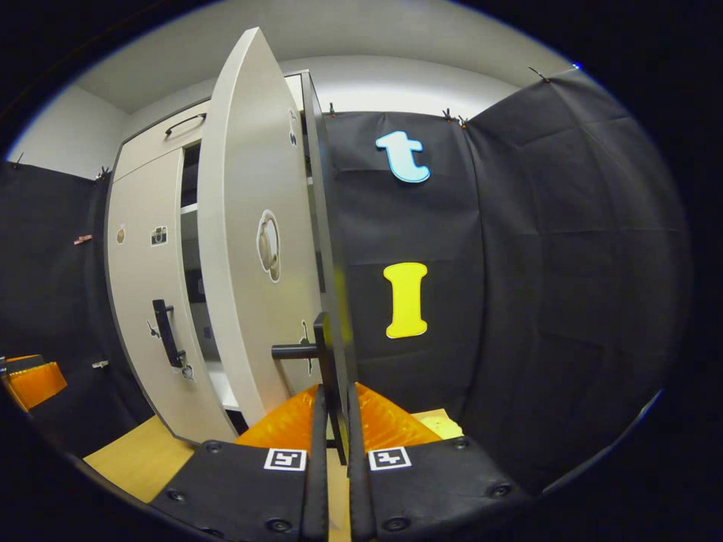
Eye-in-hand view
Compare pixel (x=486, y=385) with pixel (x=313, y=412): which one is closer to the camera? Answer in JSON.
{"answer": "pixel (x=313, y=412)"}
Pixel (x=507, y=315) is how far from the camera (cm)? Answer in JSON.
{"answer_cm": 66.8}
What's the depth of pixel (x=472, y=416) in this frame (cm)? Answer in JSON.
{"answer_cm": 67.6}
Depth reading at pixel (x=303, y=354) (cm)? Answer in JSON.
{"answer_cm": 12.1}
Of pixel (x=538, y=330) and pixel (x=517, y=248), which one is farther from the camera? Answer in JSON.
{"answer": "pixel (x=517, y=248)"}
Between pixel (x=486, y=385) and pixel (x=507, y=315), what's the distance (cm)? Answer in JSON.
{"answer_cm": 28.1}
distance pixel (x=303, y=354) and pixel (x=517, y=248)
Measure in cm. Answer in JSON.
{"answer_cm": 76.6}
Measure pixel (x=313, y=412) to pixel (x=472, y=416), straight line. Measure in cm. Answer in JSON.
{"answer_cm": 90.4}
